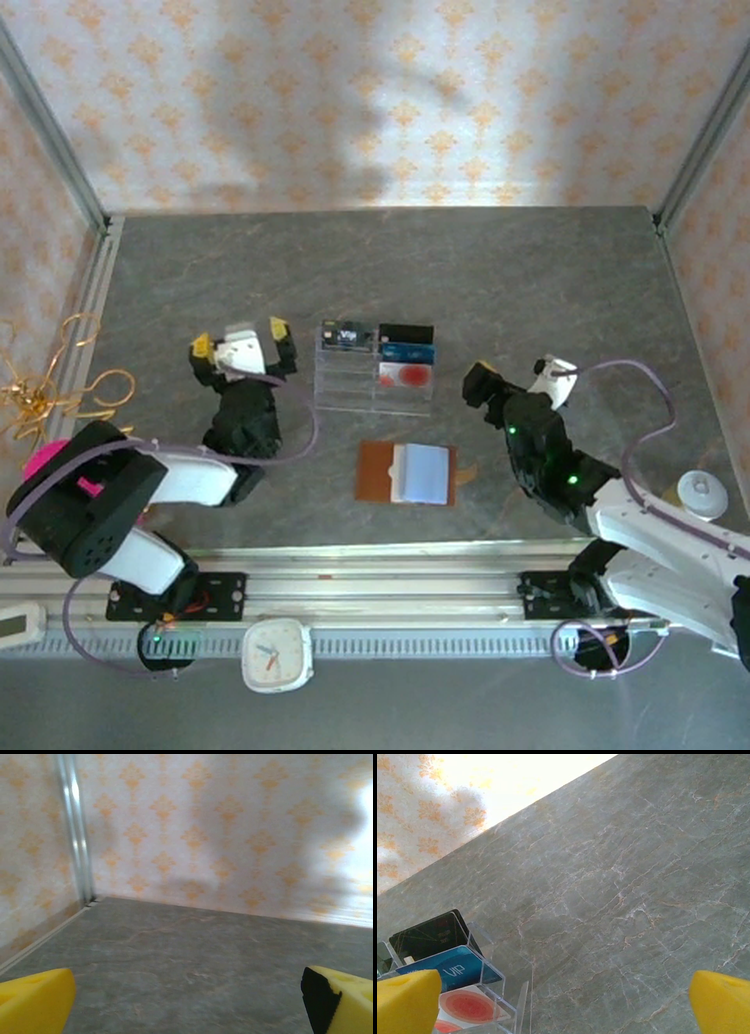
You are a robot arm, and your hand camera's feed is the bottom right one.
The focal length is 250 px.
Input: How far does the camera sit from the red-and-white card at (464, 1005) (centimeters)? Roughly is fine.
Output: Along the camera's viewing axis, the red-and-white card at (464, 1005) is 22 centimeters out.
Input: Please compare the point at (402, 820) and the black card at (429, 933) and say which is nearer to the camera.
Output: Comparing the point at (402, 820) and the black card at (429, 933), the smaller distance from the camera belongs to the black card at (429, 933).
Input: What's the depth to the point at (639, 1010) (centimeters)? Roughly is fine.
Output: From where the picture was taken, the point at (639, 1010) is about 20 centimeters away.
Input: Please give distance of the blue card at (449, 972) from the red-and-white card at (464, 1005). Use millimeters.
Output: The red-and-white card at (464, 1005) lies at a distance from the blue card at (449, 972) of about 33 millimeters.
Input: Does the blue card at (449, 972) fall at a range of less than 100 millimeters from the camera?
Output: Nope.
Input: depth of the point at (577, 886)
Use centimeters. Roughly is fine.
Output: The camera sees the point at (577, 886) at a depth of 32 centimeters.
